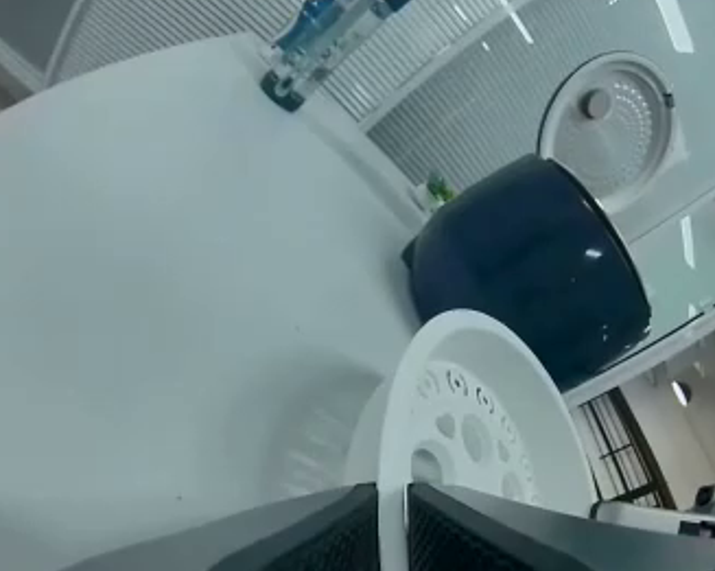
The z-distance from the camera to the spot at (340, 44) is 42.0 cm.
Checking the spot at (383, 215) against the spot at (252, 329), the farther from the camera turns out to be the spot at (383, 215).
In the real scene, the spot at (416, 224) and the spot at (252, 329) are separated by 51.6 cm, point to point.
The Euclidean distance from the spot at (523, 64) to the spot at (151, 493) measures 129.8 cm.
